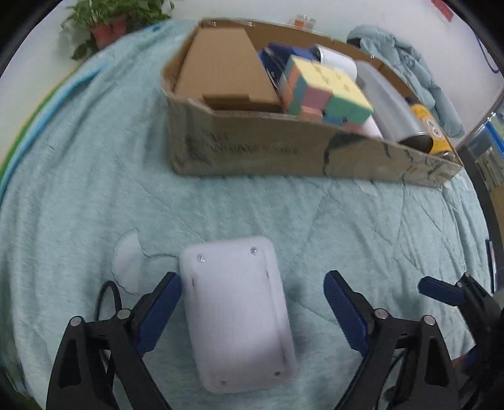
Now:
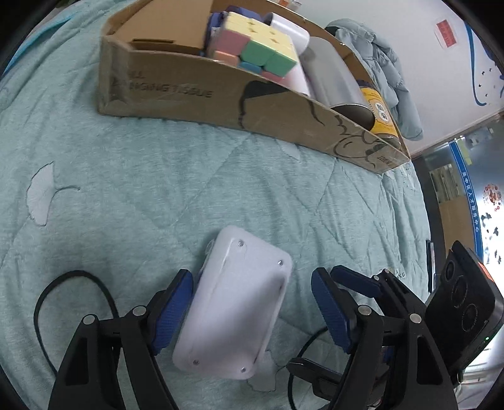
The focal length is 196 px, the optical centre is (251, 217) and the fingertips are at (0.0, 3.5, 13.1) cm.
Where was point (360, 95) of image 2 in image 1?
[415, 117]
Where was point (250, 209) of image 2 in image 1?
[346, 255]
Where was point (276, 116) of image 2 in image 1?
[355, 162]
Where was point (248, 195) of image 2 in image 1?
[343, 241]
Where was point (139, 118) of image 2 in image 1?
[223, 176]
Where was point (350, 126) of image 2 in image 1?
[415, 156]
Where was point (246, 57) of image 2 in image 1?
[329, 110]
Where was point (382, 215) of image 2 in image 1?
[448, 229]
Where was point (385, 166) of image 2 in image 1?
[443, 179]
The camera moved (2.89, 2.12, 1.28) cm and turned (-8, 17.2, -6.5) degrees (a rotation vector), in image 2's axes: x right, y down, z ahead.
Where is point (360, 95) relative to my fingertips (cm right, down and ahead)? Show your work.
Same point in image 1: (415, 117)
Lens distortion: too large to triangulate
Estimated depth: about 16.5 cm
Right of the camera: about 12.5 cm
Down from the camera: about -14.0 cm
Offset = (right, down, depth) - fingertips = (12.5, -14.0, 16.5) - (0.0, 3.5, 13.1) = (12.5, -17.5, 3.4) cm
If I closed now, would that point be between the fingertips? no
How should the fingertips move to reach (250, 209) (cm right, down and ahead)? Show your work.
Same point in image 1: (346, 255)
Lens distortion: too large to triangulate
Estimated depth: about 14.7 cm
Right of the camera = (x - centre x) * depth / focal length = (250 - 251) * 14.7 / 196 = -0.1 cm
Down from the camera = (y - centre y) * depth / focal length = (209 - 217) * 14.7 / 196 = -0.6 cm
Offset = (right, down, depth) - fingertips = (-0.1, -0.6, 14.7) - (0.0, 3.5, 13.1) = (-0.1, -4.1, 1.6) cm
If I closed now, would that point be between the fingertips? no
